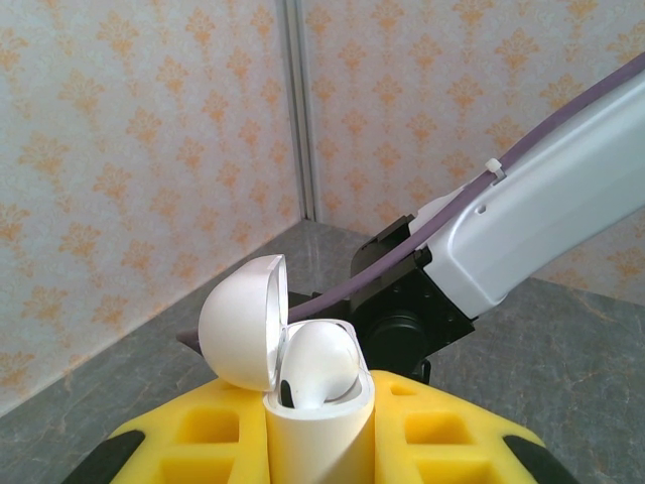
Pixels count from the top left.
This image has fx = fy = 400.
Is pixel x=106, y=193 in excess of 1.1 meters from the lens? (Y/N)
N.
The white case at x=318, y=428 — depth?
Roughly 0.065 meters.
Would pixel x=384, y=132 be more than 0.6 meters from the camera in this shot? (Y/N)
Y.
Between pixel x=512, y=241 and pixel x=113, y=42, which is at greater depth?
Pixel x=113, y=42.
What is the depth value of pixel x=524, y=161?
Roughly 0.206 meters.
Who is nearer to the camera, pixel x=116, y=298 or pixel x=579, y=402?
Pixel x=579, y=402.
